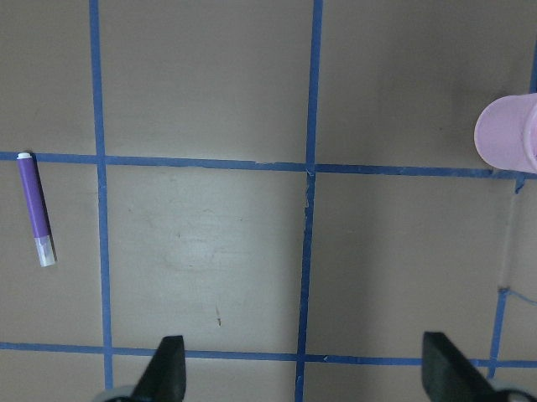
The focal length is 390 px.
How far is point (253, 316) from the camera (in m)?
0.48
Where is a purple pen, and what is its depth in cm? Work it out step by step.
Pixel: (27, 167)
Endpoints: (23, 152), (49, 265)
Size in pixels = sqrt((49 - 23)**2 + (265 - 152)**2) = 116 px
Physical size ~ 13.6 cm
Depth = focal length * physical size / size in pixels = 390 * 13.6 / 116 = 45.7 cm
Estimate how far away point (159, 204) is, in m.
0.46
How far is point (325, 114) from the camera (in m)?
0.43
